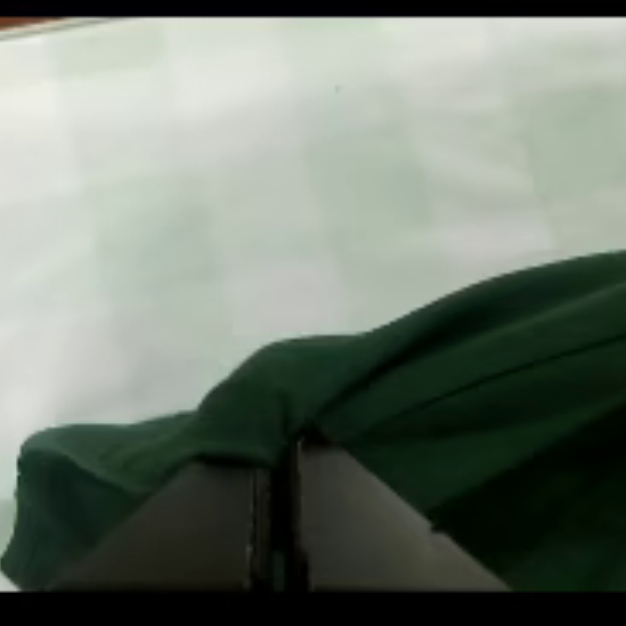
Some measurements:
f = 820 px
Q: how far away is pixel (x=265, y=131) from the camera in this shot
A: 28.5 centimeters.
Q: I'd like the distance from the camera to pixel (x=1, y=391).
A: 26.1 centimeters.
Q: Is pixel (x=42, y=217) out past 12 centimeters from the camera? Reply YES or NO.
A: YES.
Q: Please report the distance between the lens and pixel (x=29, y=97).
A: 27.6 centimeters.
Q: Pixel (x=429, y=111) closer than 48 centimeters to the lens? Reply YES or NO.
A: YES.
